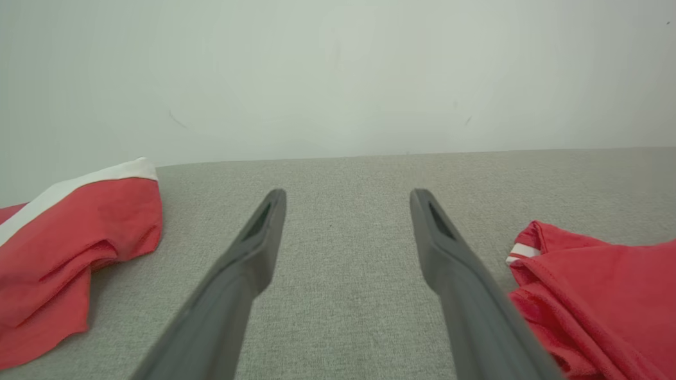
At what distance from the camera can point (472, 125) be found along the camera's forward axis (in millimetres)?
613

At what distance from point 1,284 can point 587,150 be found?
0.692 metres

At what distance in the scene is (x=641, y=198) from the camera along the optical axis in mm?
338

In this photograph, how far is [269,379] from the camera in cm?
19.4

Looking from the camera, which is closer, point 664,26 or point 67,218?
point 67,218

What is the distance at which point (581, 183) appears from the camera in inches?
14.52

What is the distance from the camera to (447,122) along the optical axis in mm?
608

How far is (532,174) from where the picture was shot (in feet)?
1.287

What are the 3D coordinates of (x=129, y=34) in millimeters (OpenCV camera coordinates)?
(-356, -265, 509)

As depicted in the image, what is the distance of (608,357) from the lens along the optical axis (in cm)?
16.8

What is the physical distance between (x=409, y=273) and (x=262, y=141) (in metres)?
0.441

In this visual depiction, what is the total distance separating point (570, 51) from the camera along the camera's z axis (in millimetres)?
549

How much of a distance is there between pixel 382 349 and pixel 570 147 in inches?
26.30

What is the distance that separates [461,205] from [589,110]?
502mm

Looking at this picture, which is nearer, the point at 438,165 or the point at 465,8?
the point at 438,165

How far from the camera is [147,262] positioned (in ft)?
0.910

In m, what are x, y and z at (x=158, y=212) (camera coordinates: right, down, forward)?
(-0.175, 0.022, 0.306)

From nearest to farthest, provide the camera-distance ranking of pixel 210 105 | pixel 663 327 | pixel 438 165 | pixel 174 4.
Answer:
pixel 663 327 → pixel 438 165 → pixel 174 4 → pixel 210 105

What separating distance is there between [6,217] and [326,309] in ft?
0.893

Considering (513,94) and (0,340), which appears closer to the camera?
(0,340)

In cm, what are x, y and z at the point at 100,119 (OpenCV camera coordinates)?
(-44.8, -13.2, 57.5)

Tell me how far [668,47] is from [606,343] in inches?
28.37

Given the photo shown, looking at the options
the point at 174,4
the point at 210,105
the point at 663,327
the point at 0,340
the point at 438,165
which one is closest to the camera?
the point at 663,327
